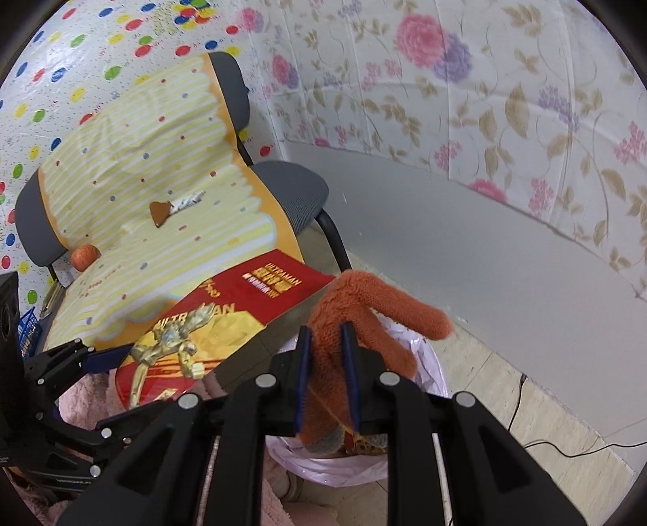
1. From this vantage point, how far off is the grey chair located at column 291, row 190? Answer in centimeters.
Approximately 35.0 centimetres.
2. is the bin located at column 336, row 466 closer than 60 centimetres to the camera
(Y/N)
Y.
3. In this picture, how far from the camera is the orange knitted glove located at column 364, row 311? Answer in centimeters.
Approximately 12.9 centimetres.
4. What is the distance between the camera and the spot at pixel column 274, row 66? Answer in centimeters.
Approximately 58.4 centimetres.
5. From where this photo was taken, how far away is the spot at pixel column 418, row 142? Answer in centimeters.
Approximately 42.1 centimetres.
